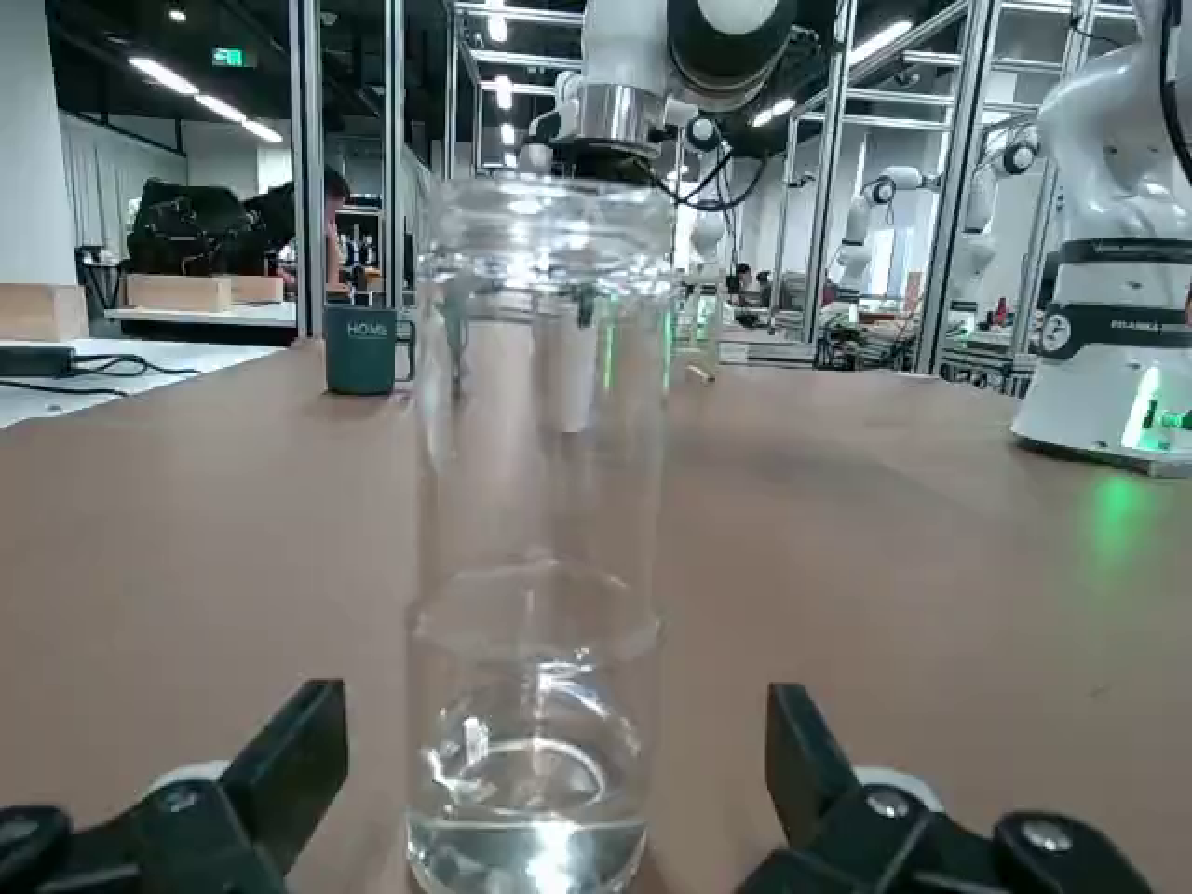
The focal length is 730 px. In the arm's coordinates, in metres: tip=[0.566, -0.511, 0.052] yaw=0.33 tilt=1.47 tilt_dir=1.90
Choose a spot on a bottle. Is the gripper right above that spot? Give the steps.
Bottle: at (544, 274)
Spot straight below the gripper: (561, 691)
Error right in the image ≈ -0.006 m
Error up in the image ≈ 0.003 m
Image right, in the arm's axes = (cos(yaw), sin(yaw)) = (cos(0.33), sin(0.33)) = (0.946, 0.324)
Image up, in the arm's axes = (-sin(yaw), cos(yaw)) = (-0.324, 0.946)
Move = error right × image right + error up × image up = -0.006 × (0.946, 0.324) + 0.003 × (-0.324, 0.946) = (-0.007, 0.001) m
Goal = tip + move = (0.566, -0.511) + (-0.007, 0.001) = (0.559, -0.510) m
Length of the move = √((-0.007)² + 0.001²) = 0.007 m
Lined up (within 0.02 m)? 0.007 < 0.02, so yes
